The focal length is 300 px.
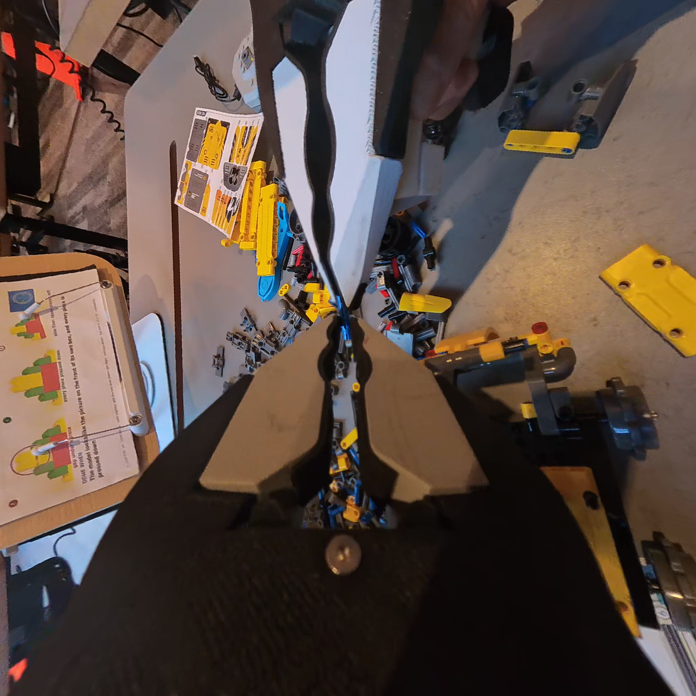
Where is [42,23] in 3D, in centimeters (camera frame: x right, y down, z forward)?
(-130.6, -138.8, 125.9)

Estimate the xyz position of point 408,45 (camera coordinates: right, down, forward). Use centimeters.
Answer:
(1.7, -8.5, 8.3)

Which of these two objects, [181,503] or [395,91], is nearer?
[181,503]

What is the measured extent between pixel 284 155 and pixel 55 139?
4475 millimetres

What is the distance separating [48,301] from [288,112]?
0.430 metres

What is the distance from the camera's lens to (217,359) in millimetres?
368

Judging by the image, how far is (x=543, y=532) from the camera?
0.057m

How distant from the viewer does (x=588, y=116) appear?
0.157 m

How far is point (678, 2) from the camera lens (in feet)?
0.492

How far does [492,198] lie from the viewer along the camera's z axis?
199mm

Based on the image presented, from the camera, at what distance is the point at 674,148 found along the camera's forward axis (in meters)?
0.152

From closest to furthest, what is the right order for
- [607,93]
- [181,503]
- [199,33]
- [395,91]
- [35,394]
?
[181,503] < [395,91] < [607,93] < [35,394] < [199,33]

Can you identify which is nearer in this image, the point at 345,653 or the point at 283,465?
the point at 345,653

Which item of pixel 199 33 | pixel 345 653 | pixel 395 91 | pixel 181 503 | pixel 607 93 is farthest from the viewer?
pixel 199 33

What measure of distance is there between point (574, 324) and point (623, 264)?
0.038 m

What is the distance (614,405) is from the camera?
0.463 ft

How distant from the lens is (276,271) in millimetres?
308

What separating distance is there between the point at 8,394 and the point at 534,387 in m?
0.496

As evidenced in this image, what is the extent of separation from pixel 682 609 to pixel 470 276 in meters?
0.190

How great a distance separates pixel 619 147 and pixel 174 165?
51.1cm

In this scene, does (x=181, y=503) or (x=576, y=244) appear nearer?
(x=181, y=503)

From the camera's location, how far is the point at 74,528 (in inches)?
58.26

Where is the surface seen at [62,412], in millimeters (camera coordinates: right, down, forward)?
(-320, 72, 331)
